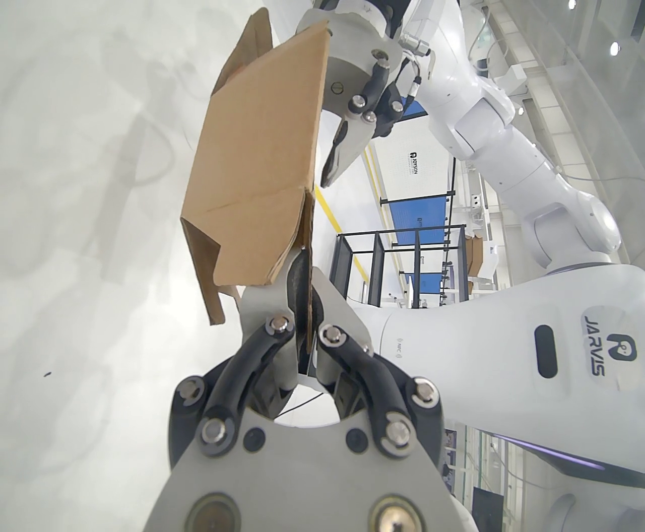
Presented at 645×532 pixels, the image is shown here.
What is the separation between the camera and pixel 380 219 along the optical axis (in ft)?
13.154

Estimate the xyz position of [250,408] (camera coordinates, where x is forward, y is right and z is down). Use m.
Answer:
(0.073, -0.018, 0.042)

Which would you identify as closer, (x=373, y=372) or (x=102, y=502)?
(x=373, y=372)

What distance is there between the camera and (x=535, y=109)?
4.012 metres

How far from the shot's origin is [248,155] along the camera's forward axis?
127mm

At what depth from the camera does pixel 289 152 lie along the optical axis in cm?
11.2

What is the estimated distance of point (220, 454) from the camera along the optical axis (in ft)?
0.177

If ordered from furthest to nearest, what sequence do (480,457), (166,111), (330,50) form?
1. (480,457)
2. (166,111)
3. (330,50)

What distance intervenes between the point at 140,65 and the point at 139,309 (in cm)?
23.7

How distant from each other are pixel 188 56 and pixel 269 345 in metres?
0.356

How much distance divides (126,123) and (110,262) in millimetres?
129

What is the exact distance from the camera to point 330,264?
2.266 m

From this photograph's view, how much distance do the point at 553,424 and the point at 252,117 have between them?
463 millimetres

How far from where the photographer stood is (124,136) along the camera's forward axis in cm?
21.0

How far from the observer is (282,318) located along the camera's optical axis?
3.58 inches

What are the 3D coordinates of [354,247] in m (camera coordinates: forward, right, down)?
(2.670, 0.509, -0.258)

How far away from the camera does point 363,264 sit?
3.103 m

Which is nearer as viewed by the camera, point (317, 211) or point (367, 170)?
point (317, 211)

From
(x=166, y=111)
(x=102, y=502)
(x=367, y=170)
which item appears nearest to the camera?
(x=102, y=502)

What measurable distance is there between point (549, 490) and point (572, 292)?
559.6 centimetres

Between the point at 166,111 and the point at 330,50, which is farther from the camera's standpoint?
the point at 166,111

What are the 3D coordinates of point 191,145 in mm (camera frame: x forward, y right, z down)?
(276, -137, -146)

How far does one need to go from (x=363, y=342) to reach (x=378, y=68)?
0.500 ft
